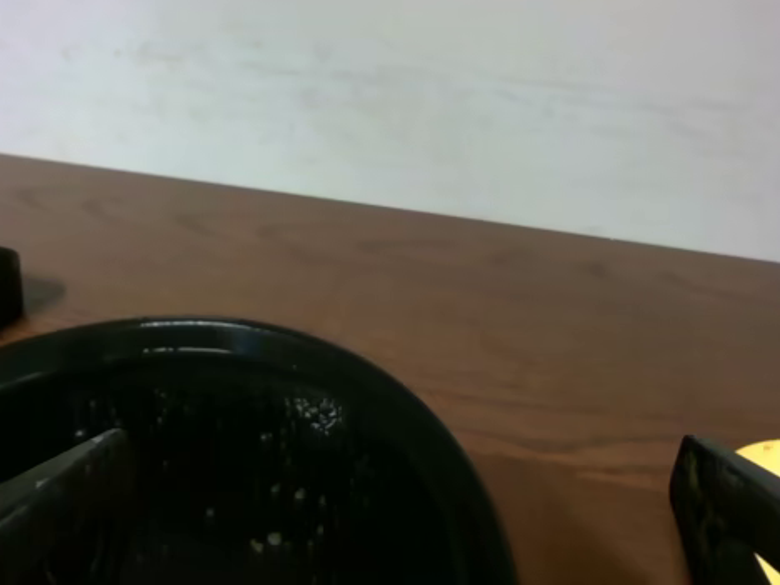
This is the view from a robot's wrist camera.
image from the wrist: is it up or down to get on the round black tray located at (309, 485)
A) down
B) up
A) down
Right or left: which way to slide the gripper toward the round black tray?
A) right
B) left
B) left
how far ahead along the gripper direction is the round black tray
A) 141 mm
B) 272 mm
A) 141 mm
